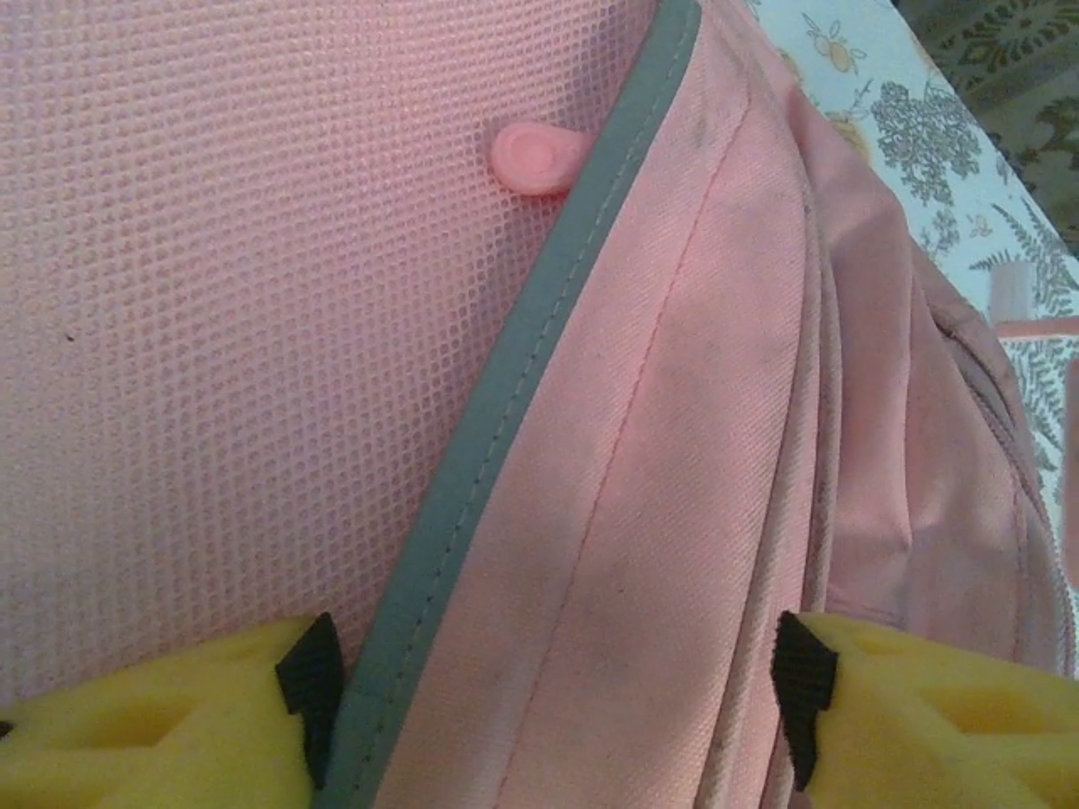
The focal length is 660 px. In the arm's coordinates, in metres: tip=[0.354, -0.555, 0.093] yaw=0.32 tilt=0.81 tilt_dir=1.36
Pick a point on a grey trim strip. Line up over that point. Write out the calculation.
Grey trim strip: pixel (506, 422)
Where the gripper would land: (558, 645)
Offset right in the picture ≈ -0.010 m
Offset up in the picture ≈ 0.032 m
Picture right, in the arm's axes = (cos(yaw), sin(yaw)) = (cos(0.32), sin(0.32)) = (0.949, 0.315)
Picture up, in the arm's axes = (-sin(yaw), cos(yaw)) = (-0.315, 0.949)
Move = offset right × picture right + offset up × picture up = -0.010 × (0.949, 0.315) + 0.032 × (-0.315, 0.949) = (-0.020, 0.027) m
Target = tip + move = (0.354, -0.555) + (-0.020, 0.027) = (0.334, -0.528) m
Length of the move = √((-0.020)² + 0.027²) = 0.034 m
Lined up to begin with (within 0.02 m)? 0.034 ≥ 0.02, so no
